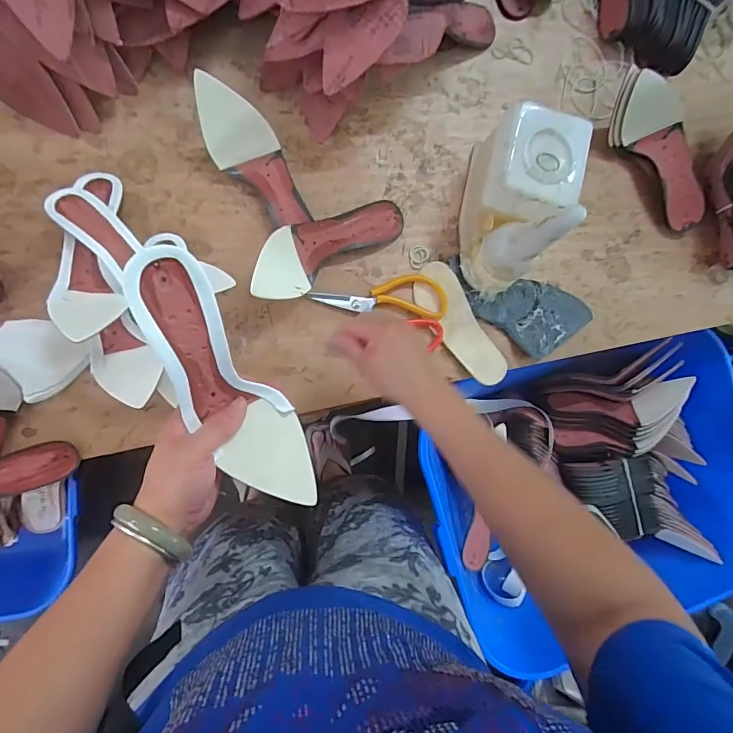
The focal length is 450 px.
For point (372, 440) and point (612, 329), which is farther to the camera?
point (372, 440)

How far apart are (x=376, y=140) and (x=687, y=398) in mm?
709

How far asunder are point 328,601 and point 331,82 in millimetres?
555

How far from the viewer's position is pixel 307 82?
1.838 feet

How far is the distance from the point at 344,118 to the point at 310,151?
0.069 meters

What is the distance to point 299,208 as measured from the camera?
574 millimetres

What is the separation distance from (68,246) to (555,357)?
2.133 ft

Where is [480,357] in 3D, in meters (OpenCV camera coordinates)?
(0.157, -0.012, 0.612)

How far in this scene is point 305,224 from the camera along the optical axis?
0.568m

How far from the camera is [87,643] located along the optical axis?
0.961 ft

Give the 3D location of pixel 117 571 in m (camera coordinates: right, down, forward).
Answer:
(-0.182, 0.150, 0.326)

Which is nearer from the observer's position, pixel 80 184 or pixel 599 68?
pixel 80 184

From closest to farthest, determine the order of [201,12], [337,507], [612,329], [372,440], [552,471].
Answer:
[201,12]
[612,329]
[552,471]
[337,507]
[372,440]

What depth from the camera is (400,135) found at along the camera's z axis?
622 mm

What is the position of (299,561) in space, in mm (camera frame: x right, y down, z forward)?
(-152, 443, 1009)

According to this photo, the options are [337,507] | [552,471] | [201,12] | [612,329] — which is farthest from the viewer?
[337,507]

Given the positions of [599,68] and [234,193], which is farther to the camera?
[599,68]

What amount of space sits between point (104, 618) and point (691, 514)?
100.0cm

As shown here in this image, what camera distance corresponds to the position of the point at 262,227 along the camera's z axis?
579 mm

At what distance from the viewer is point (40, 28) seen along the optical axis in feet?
1.501

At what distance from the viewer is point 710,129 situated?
0.687 meters

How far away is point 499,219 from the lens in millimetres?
593

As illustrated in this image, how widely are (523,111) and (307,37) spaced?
26.1 centimetres
